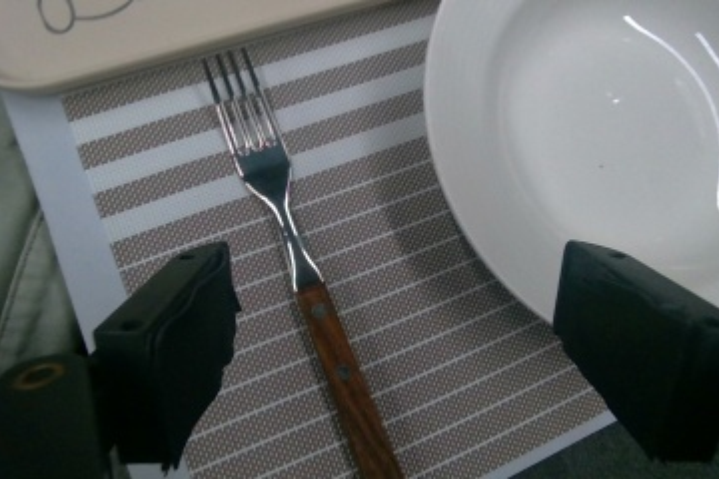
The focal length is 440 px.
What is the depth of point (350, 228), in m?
0.199
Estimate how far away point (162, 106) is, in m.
0.193
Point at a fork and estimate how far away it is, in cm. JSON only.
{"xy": [240, 104], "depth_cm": 19.8}
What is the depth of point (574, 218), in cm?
20.5
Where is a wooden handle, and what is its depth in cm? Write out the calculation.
Location: (362, 424)
Edge pixels: (329, 391), (363, 378)
Apparent size = √((363 - 329)² + (391 - 378)²) = 36 px
Physical size ≈ 1.5 cm
Depth = focal length · physical size / apparent size = 440 · 1.5 / 36 = 18.3 cm
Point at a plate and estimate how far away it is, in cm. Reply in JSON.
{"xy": [602, 102], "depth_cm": 21.4}
